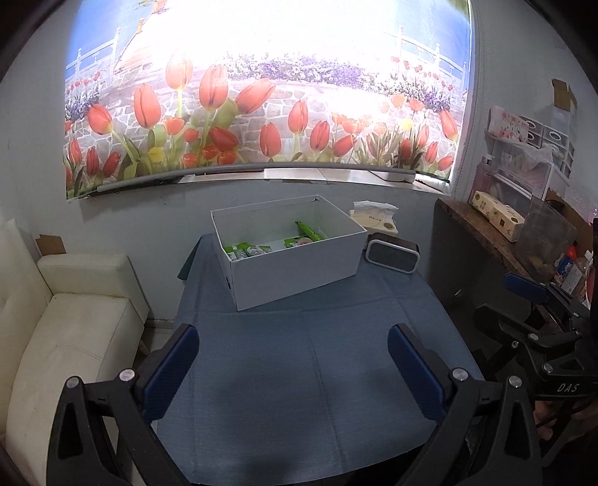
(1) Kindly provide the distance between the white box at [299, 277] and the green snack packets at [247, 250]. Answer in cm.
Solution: 17.6cm
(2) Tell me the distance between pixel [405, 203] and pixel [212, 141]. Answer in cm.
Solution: 68.6cm
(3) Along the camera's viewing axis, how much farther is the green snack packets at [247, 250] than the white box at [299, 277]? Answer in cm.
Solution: 11.0cm
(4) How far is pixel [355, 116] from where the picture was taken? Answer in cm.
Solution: 57.6cm
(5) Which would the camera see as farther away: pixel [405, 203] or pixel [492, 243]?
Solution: Pixel [405, 203]
